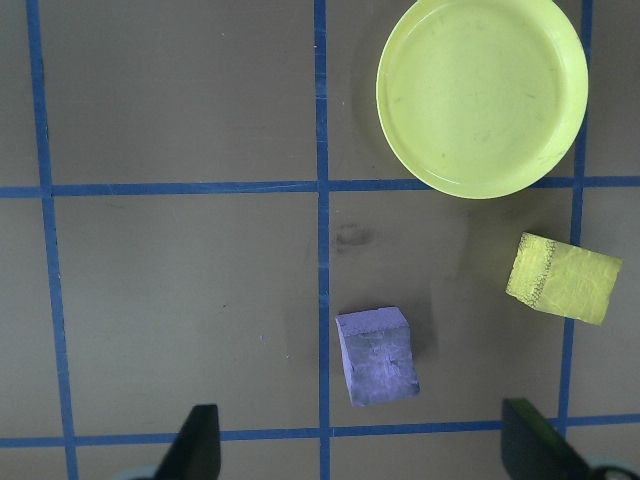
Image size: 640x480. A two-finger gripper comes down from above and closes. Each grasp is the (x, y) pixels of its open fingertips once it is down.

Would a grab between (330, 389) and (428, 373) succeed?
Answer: Yes

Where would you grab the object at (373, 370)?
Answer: [[333, 359], [417, 345]]

